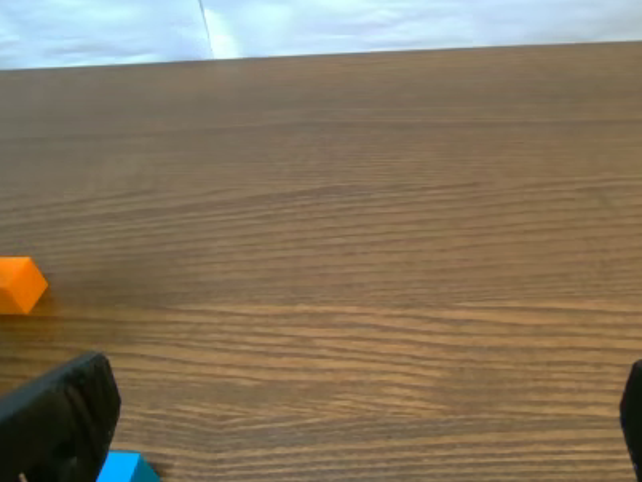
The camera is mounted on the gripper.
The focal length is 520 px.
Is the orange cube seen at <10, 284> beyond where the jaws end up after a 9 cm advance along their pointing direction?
yes
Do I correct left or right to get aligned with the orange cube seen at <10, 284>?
left
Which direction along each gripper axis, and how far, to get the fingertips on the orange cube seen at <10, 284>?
left: 22.6 cm, then down: 11.1 cm, then forward: 18.8 cm
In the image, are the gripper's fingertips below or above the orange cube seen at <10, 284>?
below
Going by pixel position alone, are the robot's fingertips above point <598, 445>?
yes
